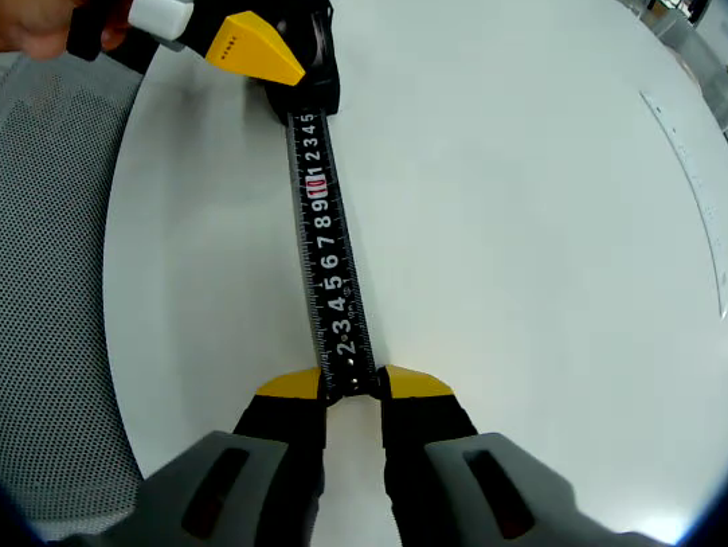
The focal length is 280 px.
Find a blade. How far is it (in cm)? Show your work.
Position in the image: (327, 251)
Opposite edges: (303, 258), (350, 251)
Span in pixels = √((350 − 303)² + (258 − 251)²) = 48 px
Actual span ≈ 2.2 cm
Distance = focal length × actual span / span in pixels = 280 × 2.2 / 48 = 12.8 cm
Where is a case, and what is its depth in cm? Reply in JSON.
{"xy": [304, 57], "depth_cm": 12.6}
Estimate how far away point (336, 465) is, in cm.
11.1
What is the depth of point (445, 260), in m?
0.14
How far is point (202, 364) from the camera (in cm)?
13.0
